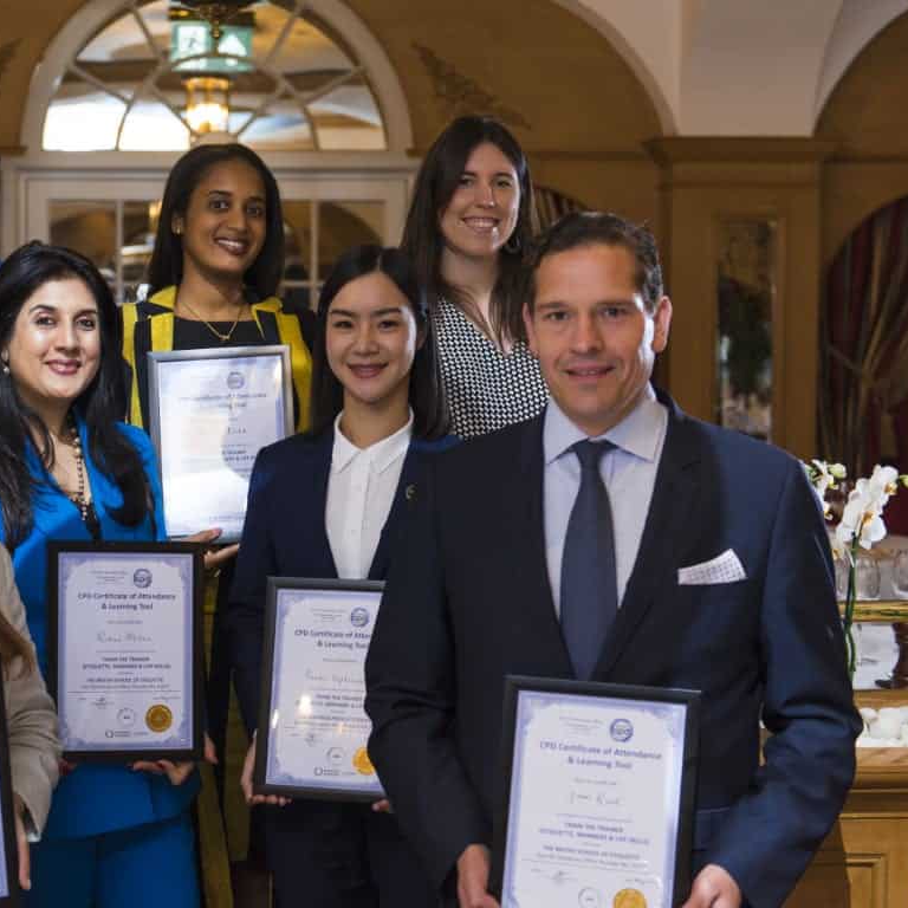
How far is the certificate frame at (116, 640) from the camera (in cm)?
285.5
